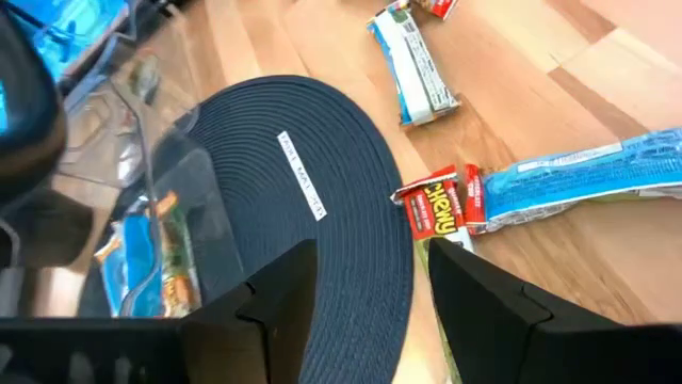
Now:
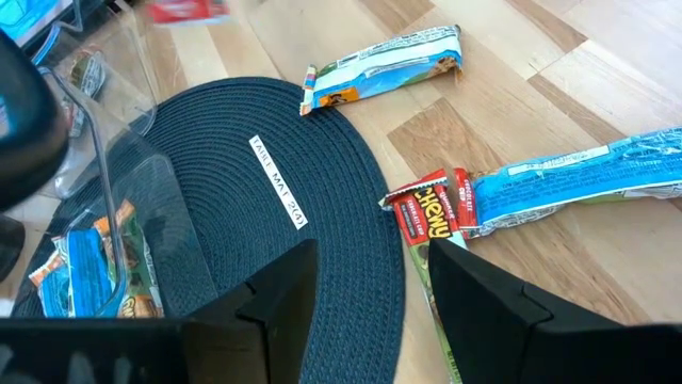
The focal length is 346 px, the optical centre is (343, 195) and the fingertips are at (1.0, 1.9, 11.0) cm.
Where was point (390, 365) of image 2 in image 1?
[395, 351]
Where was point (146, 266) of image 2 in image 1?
[186, 249]
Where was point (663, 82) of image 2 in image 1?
out of view
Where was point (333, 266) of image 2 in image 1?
[347, 256]
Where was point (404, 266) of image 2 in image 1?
[412, 258]
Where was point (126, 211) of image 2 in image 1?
[170, 201]
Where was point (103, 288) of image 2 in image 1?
[150, 267]
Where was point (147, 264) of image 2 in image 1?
[187, 248]
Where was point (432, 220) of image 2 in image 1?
[439, 215]
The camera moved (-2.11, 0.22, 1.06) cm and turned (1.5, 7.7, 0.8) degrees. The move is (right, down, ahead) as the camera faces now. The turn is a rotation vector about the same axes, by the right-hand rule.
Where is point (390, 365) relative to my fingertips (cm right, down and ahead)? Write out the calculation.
Match in image 1: (395, 351)
Lens distortion: small
Without the rotation = (395, 351) rotated by (-1.5, -7.7, -0.8) degrees = (351, 360)
Parallax in x = 351 - 390 = -39 px
Pixels from centre = 351 - 343 = 8 px
Depth = (focal length * move right - pixels from centre * move ahead) / parallax = (346 * (-2.11) - 8 * 1.06) / (-39) = (-730.06 - 8.48) / (-39) = -738.54 / (-39) = 18.9 cm
Right of the camera = (x - centre x) * depth / focal length = (390 - 343) * 18.9 / 346 = 2.6 cm
Down from the camera = (y - centre y) * depth / focal length = (365 - 195) * 18.9 / 346 = 9.3 cm
From the fingertips = (right, down, depth) - fingertips = (2.6, 9.3, 18.9) - (1.0, 1.9, 11.0) = (1.6, 7.4, 7.9) cm
If I closed now, would that point be between the fingertips? no
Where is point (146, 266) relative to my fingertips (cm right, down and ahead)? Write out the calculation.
Match in image 1: (186, 249)
Lens distortion: small, but the point shifts too little to triangulate reliably
Depth by eye ~ 27.2 cm
Right of the camera = (x - centre x) * depth / focal length = (146 - 343) * 27.2 / 346 = -15.5 cm
Down from the camera = (y - centre y) * depth / focal length = (266 - 195) * 27.2 / 346 = 5.6 cm
From the fingertips = (right, down, depth) - fingertips = (-15.5, 5.6, 27.2) - (1.0, 1.9, 11.0) = (-16.5, 3.7, 16.2) cm
If I closed now, would that point be between the fingertips? no
